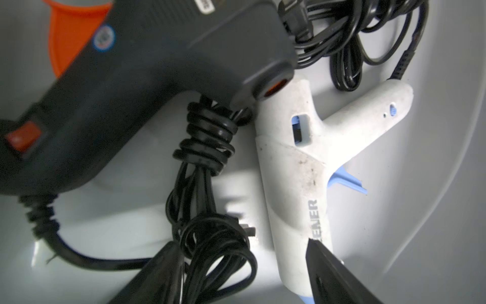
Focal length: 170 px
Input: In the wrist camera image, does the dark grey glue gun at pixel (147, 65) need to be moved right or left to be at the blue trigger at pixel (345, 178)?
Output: right
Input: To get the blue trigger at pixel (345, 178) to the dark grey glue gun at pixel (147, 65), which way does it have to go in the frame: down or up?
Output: up
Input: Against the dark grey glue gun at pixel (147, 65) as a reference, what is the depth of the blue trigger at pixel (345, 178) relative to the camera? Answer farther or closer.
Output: farther
